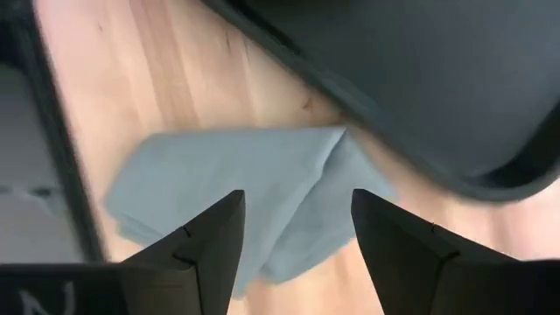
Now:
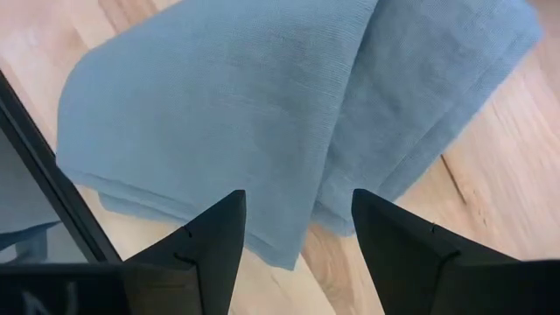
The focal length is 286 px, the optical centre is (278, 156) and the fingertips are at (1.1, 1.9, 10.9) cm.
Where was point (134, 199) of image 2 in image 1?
[143, 234]
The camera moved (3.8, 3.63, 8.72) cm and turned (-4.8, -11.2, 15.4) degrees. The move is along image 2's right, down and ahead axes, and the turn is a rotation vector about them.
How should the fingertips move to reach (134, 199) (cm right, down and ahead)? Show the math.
Match in image 1: (143, 234)
Lens distortion: small
With the camera's turn undone = (143, 234) rotated by (4.8, 11.2, -15.4) degrees = (228, 228)
Parallax in x = 228 - 134 = 94 px
Pixels from centre = 228 - 278 = -50 px
Depth = (focal length × move right - pixels from centre × move ahead) / parallax = (286 × 3.8 - (-50) × 8.72) / 94 = (1086.8 - (-436)) / 94 = 1522.8 / 94 = 16.2 cm
Right of the camera = (x - centre x) × depth / focal length = (134 - 278) × 16.2 / 286 = -8.2 cm
Down from the camera = (y - centre y) × depth / focal length = (199 - 156) × 16.2 / 286 = 2.4 cm
Offset = (right, down, depth) - fingertips = (-8.2, 2.4, 16.2) - (1.1, 1.9, 10.9) = (-9.3, 0.5, 5.3) cm
Between the fingers? no
